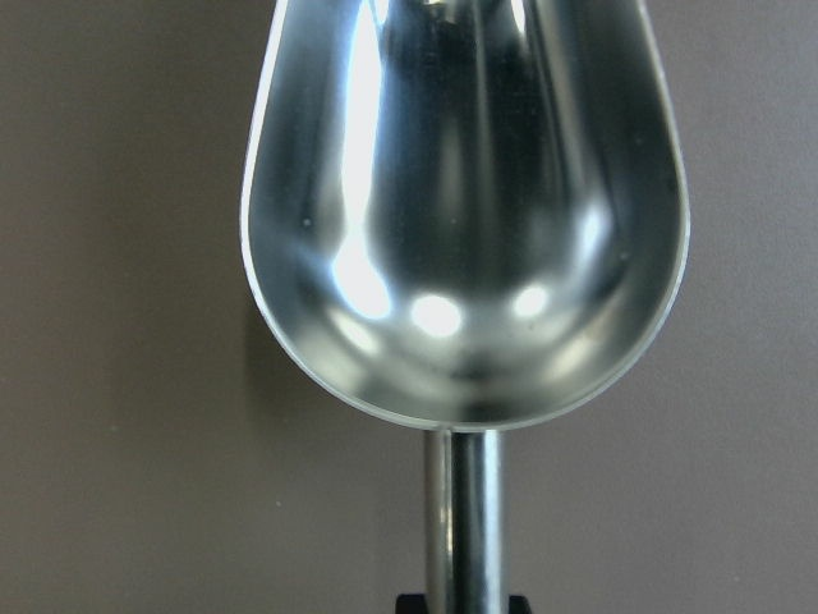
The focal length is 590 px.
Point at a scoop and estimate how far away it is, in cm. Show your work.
Position in the image: (467, 227)
Edges: (260, 307), (669, 307)
Apparent size = 669 - 260 = 409 px
Real size ~ 10.1 cm
Depth = focal length * real size / apparent size = 590 * 10.1 / 409 = 14.6 cm
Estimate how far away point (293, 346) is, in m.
0.136
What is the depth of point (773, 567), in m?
0.190
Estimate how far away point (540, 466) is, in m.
0.186
